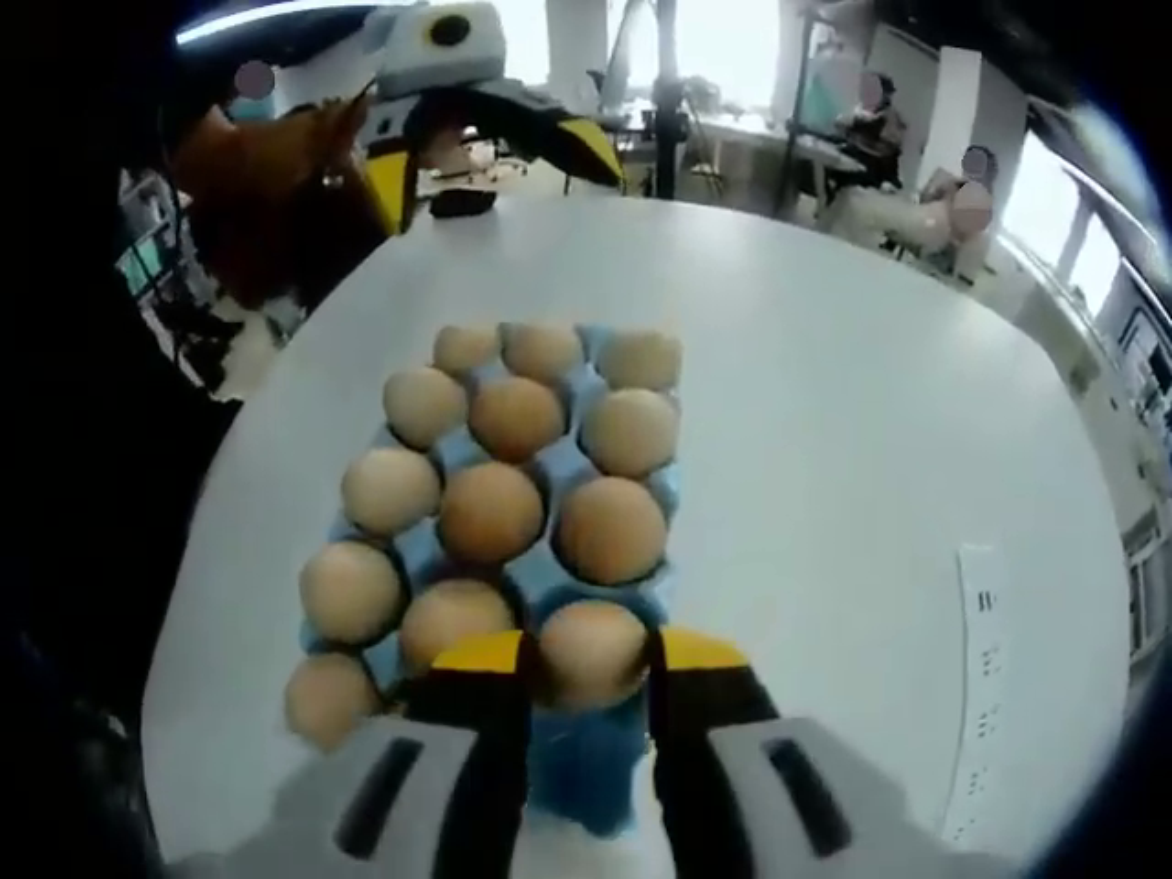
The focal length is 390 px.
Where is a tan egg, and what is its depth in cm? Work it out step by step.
Pixel: (612, 526)
Endpoints: (560, 521), (666, 542)
Span in the image = sqrt((666 - 560)**2 + (542 - 521)**2) = 108 px
Physical span ~ 3.8 cm
Distance from the camera = focal length * physical span / span in the image = 390 * 3.8 / 108 = 13.7 cm
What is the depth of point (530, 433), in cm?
16.0
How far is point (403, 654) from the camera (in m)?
0.11
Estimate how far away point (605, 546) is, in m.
0.13
